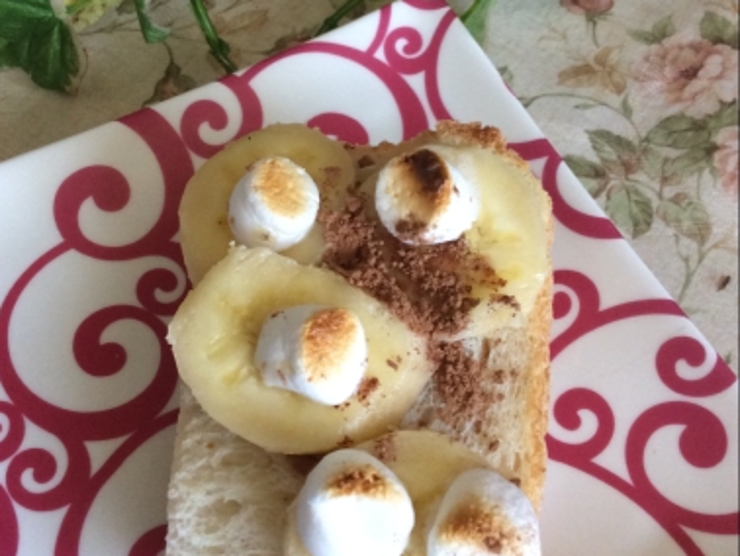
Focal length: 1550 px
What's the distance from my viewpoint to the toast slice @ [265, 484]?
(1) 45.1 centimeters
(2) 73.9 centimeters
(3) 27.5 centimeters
3
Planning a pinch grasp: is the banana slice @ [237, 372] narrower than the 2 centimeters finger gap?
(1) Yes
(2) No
2
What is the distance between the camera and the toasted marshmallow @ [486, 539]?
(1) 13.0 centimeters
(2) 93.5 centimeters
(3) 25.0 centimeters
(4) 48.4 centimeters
3
